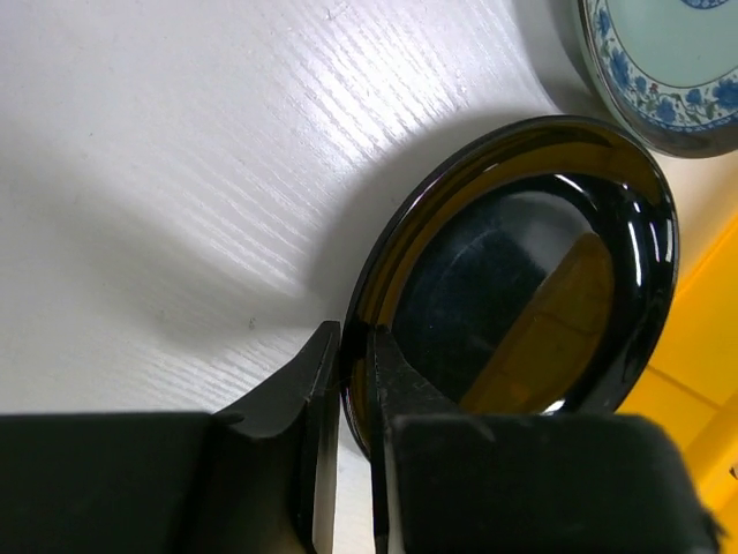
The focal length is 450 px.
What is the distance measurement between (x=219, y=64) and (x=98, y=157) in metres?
0.04

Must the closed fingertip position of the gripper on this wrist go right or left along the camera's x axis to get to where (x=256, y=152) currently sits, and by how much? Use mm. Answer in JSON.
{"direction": "left", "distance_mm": 26}

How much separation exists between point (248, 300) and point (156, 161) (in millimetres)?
46

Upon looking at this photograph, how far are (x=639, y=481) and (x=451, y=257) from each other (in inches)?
4.52

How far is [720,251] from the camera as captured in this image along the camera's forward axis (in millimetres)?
206

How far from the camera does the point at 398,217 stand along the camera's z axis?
4.96 inches

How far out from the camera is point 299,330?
0.479 feet

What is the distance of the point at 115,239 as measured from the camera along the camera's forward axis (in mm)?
118

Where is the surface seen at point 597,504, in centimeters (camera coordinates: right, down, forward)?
(1.5, 1.5, 2.9)

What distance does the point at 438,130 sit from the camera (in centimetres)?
13.9

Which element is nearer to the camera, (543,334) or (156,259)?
(156,259)

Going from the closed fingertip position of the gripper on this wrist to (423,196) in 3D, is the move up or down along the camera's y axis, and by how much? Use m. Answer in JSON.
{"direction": "up", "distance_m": 0.040}

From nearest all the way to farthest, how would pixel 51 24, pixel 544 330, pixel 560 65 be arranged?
pixel 51 24, pixel 560 65, pixel 544 330

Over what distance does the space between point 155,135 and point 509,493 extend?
0.12m

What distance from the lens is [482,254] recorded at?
0.483 ft

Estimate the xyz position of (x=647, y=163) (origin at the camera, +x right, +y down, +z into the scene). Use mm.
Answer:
(93, -41, 151)

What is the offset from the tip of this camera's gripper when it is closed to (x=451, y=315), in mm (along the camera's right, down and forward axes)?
(32, -5, 2)

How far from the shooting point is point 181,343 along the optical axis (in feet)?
0.44

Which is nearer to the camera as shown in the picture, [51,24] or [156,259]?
[51,24]

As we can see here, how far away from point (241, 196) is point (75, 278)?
4.8cm

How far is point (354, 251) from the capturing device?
0.468ft

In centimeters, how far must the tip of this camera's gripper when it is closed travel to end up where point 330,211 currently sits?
4.1

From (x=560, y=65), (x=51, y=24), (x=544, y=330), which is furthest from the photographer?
(x=544, y=330)

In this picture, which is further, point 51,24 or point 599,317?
point 599,317

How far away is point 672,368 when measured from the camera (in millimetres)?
199

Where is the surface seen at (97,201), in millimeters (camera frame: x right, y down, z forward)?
(-69, -21, 113)

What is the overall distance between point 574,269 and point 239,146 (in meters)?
0.12
